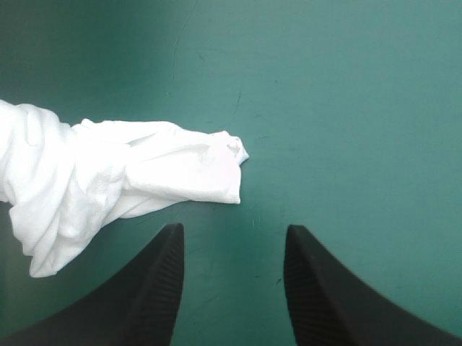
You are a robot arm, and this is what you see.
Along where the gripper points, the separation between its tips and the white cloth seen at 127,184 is 18 cm.
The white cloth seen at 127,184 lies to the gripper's left.
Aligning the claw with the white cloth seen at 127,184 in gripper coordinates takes 9 cm left and 6 cm down.
